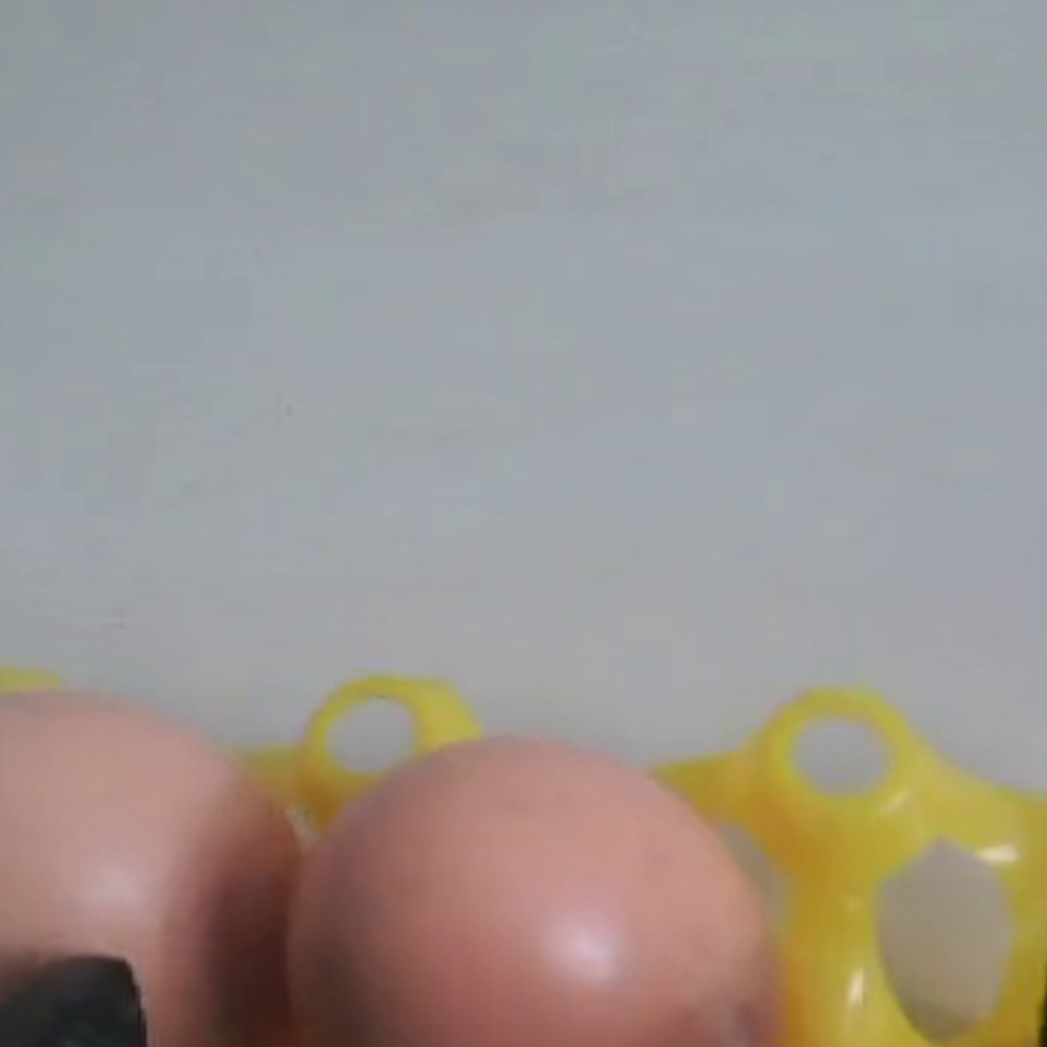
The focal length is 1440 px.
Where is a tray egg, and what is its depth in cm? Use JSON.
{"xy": [520, 951], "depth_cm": 12.2}
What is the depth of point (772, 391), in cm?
21.9
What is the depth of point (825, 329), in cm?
22.2
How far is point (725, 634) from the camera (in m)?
0.204
